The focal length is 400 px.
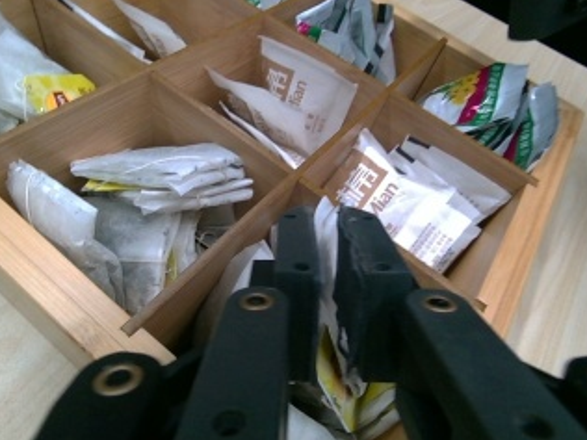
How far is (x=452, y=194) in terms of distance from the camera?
6.76 inches

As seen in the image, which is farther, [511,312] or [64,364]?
[64,364]

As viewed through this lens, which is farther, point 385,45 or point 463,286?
point 385,45

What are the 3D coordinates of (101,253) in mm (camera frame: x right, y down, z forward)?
(-56, 10, 116)

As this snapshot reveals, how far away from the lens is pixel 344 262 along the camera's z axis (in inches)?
3.33

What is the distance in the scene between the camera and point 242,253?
0.409ft

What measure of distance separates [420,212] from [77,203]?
12.7cm

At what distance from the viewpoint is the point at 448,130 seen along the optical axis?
16.8 centimetres

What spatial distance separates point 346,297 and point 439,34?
0.192m

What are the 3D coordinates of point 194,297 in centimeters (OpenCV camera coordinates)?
(-2.9, 2.3, 11.6)

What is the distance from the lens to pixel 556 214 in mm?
270

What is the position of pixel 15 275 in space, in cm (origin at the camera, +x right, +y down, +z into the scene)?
(-6.7, 1.3, 9.6)

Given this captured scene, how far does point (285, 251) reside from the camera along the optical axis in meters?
0.086

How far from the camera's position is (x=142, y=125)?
0.521ft

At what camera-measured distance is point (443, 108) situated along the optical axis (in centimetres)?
20.2

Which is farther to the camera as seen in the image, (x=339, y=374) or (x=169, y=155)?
(x=169, y=155)

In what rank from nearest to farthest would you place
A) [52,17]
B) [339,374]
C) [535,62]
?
[339,374]
[52,17]
[535,62]

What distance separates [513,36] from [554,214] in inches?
5.99

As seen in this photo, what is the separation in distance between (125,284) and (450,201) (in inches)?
5.15

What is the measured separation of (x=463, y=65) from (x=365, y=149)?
0.092 meters

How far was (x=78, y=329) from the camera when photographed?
0.092 meters

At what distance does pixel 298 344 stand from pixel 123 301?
0.234 feet

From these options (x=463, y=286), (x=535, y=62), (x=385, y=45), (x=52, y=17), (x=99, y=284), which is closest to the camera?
(x=99, y=284)
